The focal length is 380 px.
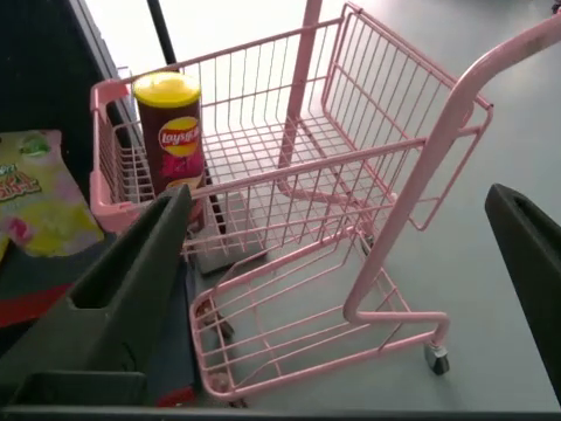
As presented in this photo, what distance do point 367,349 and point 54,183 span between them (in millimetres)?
850

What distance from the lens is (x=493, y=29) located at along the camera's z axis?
8.803 ft

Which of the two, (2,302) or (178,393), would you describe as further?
(178,393)

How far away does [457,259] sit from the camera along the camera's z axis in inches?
50.41

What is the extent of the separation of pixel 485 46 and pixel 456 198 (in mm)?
1656

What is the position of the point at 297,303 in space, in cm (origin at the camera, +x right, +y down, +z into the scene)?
(5.0, 27.7, 113.6)

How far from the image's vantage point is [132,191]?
1.935 feet

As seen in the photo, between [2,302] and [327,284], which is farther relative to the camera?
[327,284]

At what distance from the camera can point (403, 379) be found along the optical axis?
102.3 centimetres

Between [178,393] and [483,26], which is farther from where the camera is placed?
[483,26]

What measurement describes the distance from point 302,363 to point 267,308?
186mm

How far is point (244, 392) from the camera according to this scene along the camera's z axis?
2.914 feet

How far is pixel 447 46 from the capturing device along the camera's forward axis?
2531mm

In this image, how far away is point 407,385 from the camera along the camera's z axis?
101.3 cm

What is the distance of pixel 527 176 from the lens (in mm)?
1573

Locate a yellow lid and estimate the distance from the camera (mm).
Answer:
[167,88], 408 mm

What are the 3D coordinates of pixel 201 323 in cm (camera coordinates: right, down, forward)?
(-20.5, 29.4, 101.0)

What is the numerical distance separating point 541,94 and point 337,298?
1.76 m

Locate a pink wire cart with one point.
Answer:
(402,174)
